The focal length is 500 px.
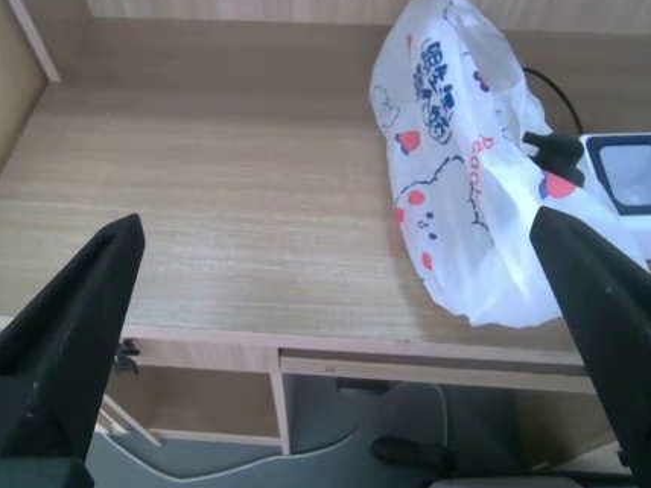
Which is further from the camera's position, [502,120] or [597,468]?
[597,468]

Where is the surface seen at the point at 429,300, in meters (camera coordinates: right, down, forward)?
(0.084, 0.046, 0.412)

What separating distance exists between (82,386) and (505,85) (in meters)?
0.445

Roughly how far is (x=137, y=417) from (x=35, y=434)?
2.541 feet

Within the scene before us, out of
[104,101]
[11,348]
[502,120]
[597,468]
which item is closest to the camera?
[11,348]

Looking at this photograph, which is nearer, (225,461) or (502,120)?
(502,120)

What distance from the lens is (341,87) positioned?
55.6 centimetres

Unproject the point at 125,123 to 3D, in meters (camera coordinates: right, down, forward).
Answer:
(-0.208, -0.125, 0.504)

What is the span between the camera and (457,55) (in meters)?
0.409

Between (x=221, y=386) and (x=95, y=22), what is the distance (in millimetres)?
600

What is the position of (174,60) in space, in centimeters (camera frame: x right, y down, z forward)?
(-17.6, -21.4, 56.6)

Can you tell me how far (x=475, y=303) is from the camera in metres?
0.352

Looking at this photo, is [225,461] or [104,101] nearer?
[104,101]

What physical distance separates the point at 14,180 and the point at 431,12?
0.416m

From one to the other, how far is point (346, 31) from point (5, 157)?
0.412 meters

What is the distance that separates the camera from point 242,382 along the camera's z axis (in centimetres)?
88.4

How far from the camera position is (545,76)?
1.907ft

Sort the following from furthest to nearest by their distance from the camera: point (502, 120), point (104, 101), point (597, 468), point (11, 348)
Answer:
point (597, 468)
point (104, 101)
point (502, 120)
point (11, 348)

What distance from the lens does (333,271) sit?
0.420 m

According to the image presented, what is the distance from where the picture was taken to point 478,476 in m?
0.914

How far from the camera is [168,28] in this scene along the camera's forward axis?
0.600 meters

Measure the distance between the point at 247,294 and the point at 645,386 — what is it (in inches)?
13.13

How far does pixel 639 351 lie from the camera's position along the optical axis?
0.091 m
